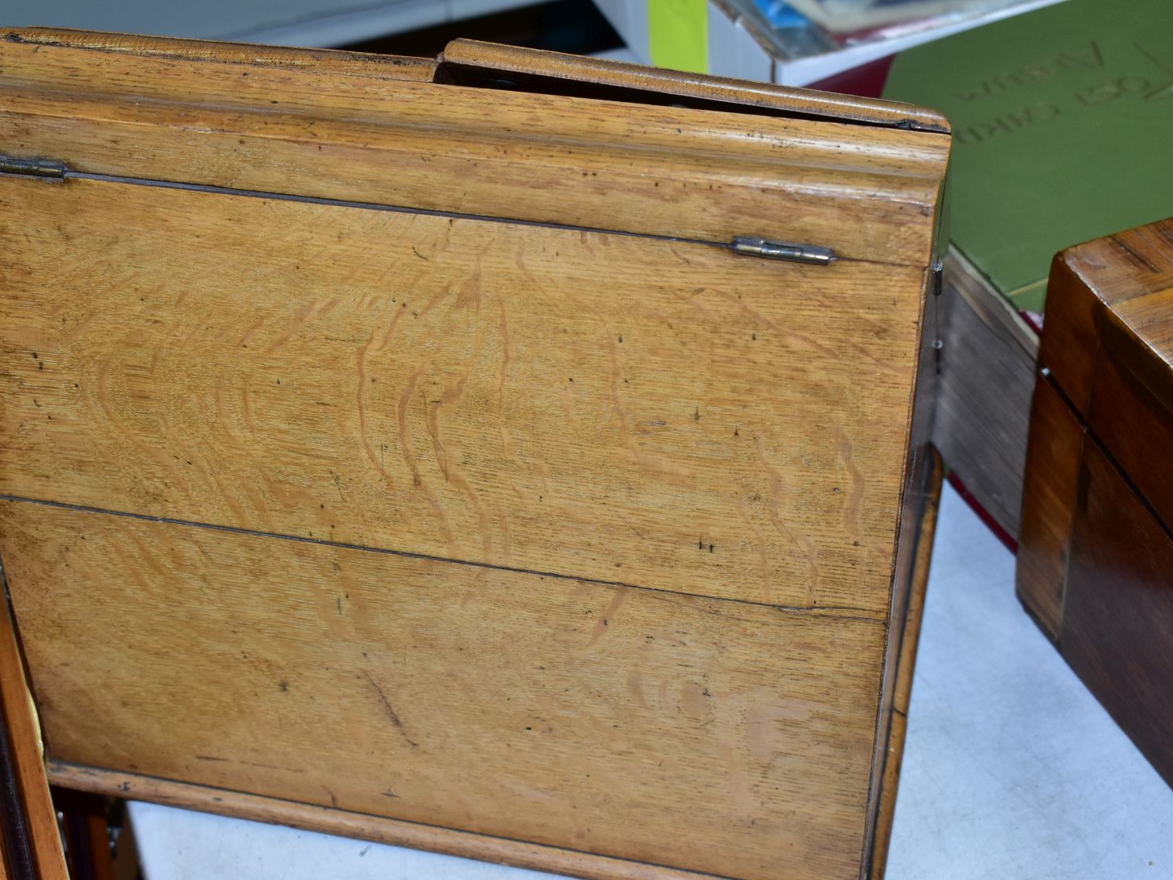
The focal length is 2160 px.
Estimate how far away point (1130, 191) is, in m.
0.975
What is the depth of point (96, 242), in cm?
79.1
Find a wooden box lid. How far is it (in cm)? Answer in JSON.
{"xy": [454, 443], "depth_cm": 80.7}
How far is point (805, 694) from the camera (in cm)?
84.1
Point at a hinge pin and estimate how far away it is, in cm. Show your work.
Pixel: (782, 251)
Opposite edges: (729, 245), (835, 256)
Size in pixels = √((835 − 729)² + (256 − 245)²) = 107 px
True size ≈ 3.6 cm
Depth = focal length × true size / size in pixels = 2160 × 3.6 / 107 = 72.7 cm
